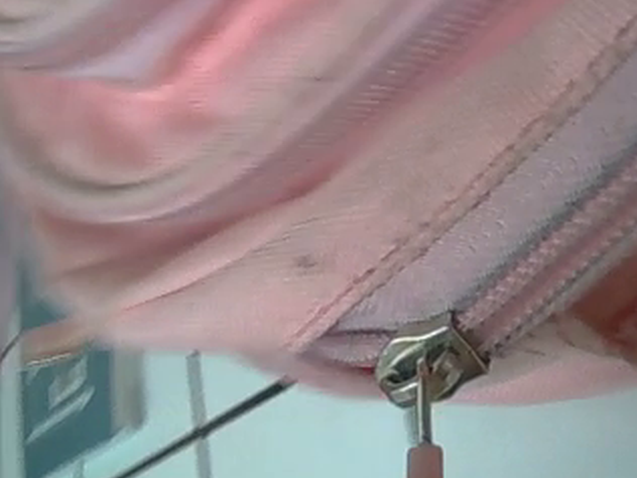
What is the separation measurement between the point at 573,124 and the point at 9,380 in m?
0.385

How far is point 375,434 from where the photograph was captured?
0.202 meters

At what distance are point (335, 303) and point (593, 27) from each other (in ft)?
0.174

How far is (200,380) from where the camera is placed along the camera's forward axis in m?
0.276

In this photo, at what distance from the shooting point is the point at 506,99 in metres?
0.113

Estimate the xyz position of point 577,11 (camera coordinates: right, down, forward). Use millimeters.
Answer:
(36, -32, 112)

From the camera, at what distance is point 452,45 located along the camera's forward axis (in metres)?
0.126

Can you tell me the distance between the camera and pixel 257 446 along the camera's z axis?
24.3 cm

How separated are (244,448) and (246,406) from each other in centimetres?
1.3

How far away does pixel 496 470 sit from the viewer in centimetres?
16.9

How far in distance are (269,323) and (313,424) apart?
0.347ft

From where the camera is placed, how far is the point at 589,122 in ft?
0.353

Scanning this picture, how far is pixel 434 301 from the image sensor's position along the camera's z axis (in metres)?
0.114

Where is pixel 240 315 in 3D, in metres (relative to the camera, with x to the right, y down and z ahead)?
(-0.012, 0.012, 0.128)

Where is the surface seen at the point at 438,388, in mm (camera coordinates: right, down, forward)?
(17, 21, 110)

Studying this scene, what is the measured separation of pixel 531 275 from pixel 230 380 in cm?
16.7

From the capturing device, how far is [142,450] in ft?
0.985
